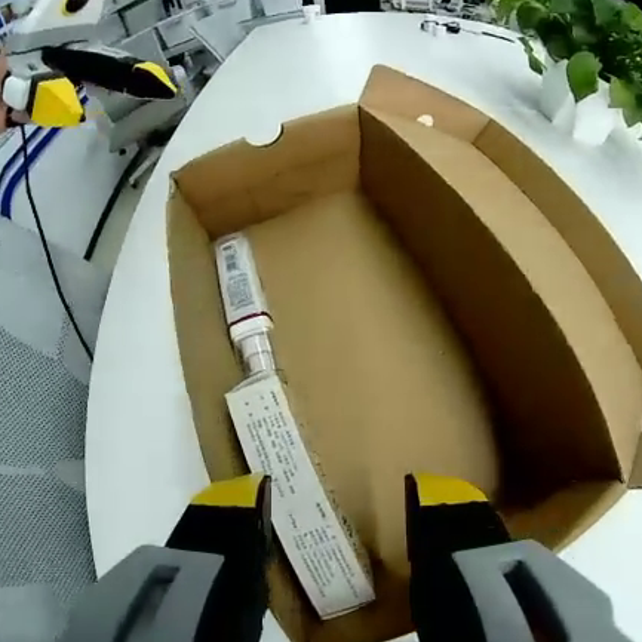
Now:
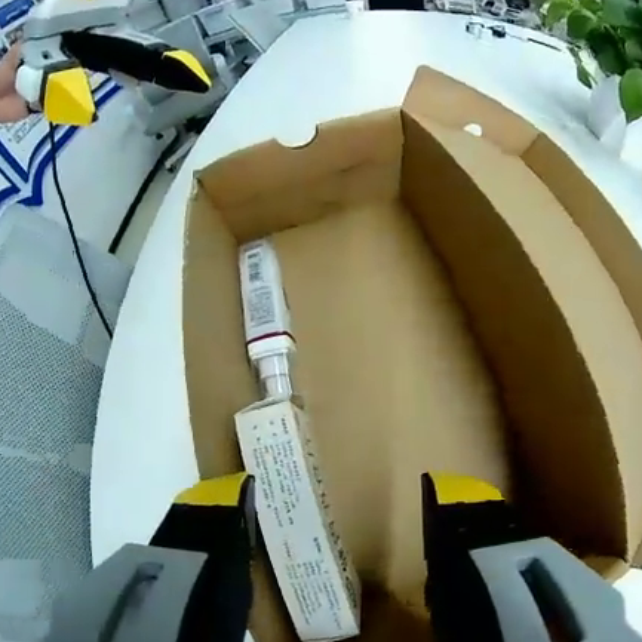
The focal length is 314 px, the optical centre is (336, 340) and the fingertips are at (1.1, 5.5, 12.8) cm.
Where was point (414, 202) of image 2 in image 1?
[374, 189]
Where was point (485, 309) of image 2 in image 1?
[450, 281]
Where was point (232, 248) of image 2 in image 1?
[207, 242]
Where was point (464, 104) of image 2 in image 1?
[418, 97]
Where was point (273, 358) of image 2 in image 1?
[254, 337]
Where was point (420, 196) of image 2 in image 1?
[379, 184]
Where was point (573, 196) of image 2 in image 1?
[525, 175]
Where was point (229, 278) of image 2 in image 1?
[207, 268]
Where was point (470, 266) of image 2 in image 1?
[430, 241]
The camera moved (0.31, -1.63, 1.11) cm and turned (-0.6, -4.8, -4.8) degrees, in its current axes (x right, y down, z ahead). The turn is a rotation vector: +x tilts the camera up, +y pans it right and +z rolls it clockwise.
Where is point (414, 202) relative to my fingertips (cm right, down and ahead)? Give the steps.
Match in image 1: (374, 189)
Lens distortion: too large to triangulate
Depth by eye ~ 21.8 cm
Right of the camera ~ 6.0 cm
Down from the camera ~ -10.6 cm
From the fingertips = (right, down, depth) - fingertips = (6.0, -10.6, 21.8) - (1.1, 5.5, 12.8) = (4.9, -16.1, 9.0) cm
Would closing now pinch that exact spot? no
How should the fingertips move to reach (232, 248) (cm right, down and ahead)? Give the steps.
Match in image 1: (207, 242)
Lens distortion: too large to triangulate
Depth by eye ~ 21.7 cm
Right of the camera ~ -7.8 cm
Down from the camera ~ -6.9 cm
From the fingertips = (right, down, depth) - fingertips = (-7.8, -6.9, 21.7) - (1.1, 5.5, 12.8) = (-8.9, -12.4, 8.9) cm
Would closing now pinch that exact spot? no
